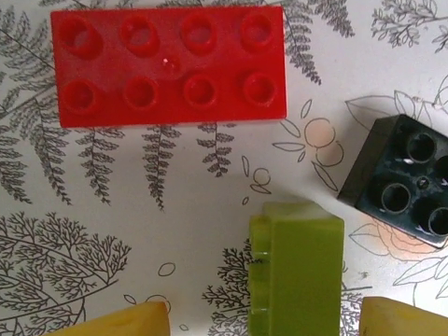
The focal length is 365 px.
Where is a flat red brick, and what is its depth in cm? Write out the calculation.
Pixel: (167, 67)
Endpoints: (55, 69), (285, 61)
Apparent size = √((285 - 55)² + (69 - 61)²) = 230 px
Physical size ≈ 6.2 cm
Depth = focal length × physical size / apparent size = 365 × 6.2 / 230 = 9.8 cm
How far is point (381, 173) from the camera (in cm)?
10.7
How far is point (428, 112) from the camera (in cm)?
12.6
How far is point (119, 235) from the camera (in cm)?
12.2
